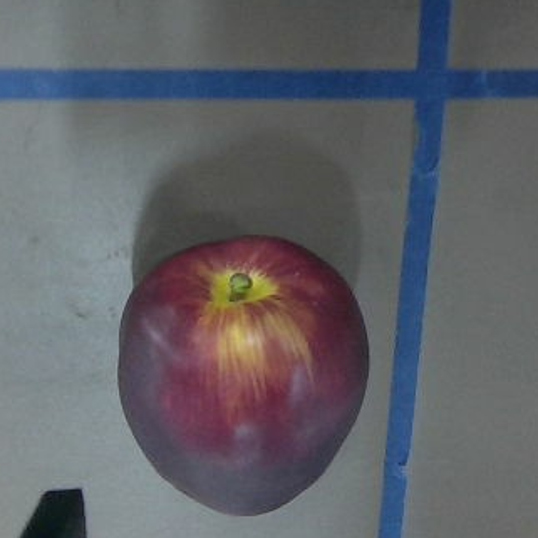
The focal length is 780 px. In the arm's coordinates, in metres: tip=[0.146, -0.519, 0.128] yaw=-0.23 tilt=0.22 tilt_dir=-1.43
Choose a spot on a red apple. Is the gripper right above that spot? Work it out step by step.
Red apple: pixel (243, 342)
Spot straight below the gripper: (284, 357)
Offset right in the image ≈ -0.011 m
Offset up in the image ≈ 0.005 m
Image right, in the arm's axes = (cos(yaw), sin(yaw)) = (cos(-0.23), sin(-0.23)) = (0.974, -0.228)
Image up, in the arm's axes = (-sin(yaw), cos(yaw)) = (0.228, 0.974)
Move = offset right * image right + offset up * image up = -0.011 * (0.974, -0.228) + 0.005 * (0.228, 0.974) = (-0.010, 0.007) m
Goal = tip + move = (0.146, -0.519) + (-0.010, 0.007) = (0.136, -0.512) m
Distance to move = sqrt((-0.010)^2 + 0.007^2) = 0.012 m
Lined up (within 0.02 m)? 0.012 < 0.02, so yes
